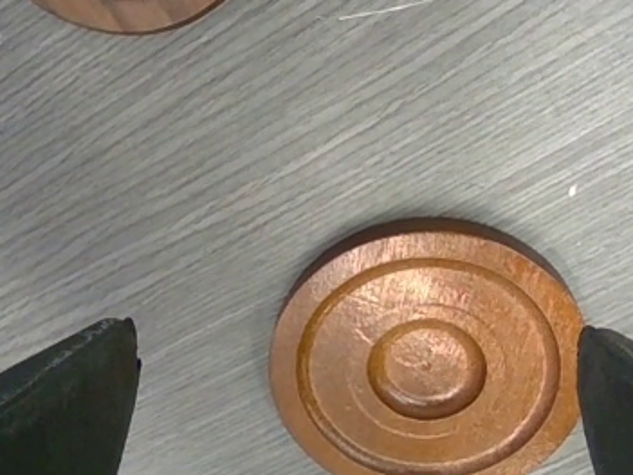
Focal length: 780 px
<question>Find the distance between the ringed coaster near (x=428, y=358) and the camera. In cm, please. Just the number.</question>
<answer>26.5</answer>
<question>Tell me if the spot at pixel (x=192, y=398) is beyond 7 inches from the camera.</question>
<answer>Yes</answer>
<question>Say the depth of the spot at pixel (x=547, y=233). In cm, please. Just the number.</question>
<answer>24.9</answer>
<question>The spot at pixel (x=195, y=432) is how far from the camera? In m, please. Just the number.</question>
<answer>0.297</answer>
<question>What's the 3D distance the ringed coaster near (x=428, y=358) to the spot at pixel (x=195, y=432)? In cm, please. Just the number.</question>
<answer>9.5</answer>
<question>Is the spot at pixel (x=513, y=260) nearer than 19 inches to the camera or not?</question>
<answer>Yes</answer>
